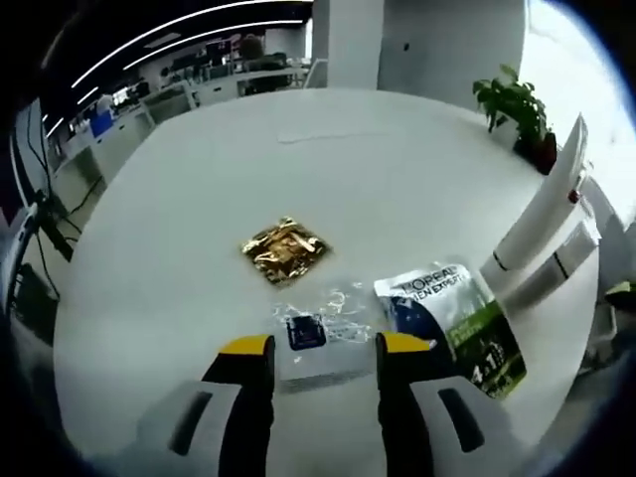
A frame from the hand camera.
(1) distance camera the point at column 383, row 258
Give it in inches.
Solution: Depth: 7.5 inches.
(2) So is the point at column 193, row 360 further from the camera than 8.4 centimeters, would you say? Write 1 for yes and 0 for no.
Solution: 1
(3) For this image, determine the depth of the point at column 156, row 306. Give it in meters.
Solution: Maybe 0.146 meters.
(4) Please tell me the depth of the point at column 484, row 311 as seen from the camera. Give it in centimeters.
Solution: The camera is 14.5 centimeters from the point at column 484, row 311.
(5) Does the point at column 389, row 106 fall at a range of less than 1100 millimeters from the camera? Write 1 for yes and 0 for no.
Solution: 1
